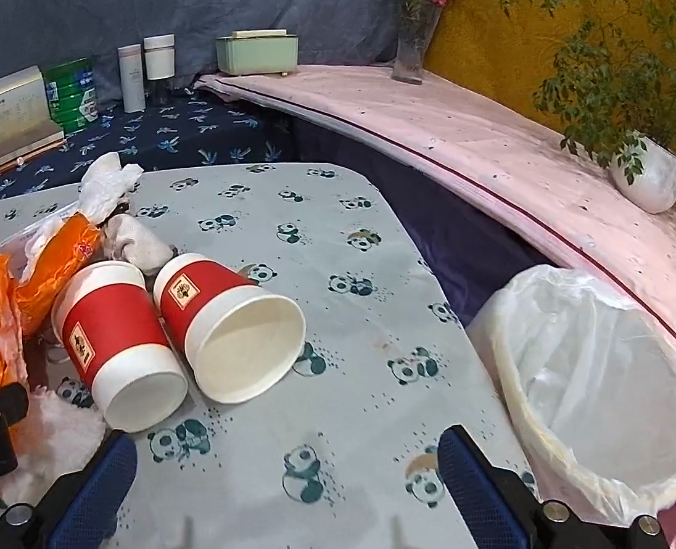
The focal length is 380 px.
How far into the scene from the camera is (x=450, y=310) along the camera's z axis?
0.30 m

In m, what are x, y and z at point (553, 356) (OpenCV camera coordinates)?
(0.247, 0.083, 0.378)

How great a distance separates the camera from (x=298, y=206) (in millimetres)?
401

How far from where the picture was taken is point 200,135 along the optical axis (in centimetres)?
68.8

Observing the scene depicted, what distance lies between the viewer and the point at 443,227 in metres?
0.68

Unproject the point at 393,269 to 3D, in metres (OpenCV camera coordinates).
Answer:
(0.048, -0.005, 0.330)

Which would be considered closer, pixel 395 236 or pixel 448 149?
pixel 395 236

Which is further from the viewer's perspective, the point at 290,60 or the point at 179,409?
the point at 290,60

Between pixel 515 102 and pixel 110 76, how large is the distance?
1129mm

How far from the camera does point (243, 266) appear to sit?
0.31 meters

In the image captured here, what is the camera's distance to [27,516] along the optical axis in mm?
48

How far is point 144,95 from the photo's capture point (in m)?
0.85

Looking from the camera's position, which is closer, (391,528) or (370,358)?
(391,528)

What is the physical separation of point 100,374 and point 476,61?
4.148ft

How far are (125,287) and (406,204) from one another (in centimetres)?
60.4

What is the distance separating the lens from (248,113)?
0.81 metres

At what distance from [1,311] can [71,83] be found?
81.6 cm

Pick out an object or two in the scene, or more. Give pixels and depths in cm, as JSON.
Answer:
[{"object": "bench", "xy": [348, 530], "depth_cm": 15.8}]
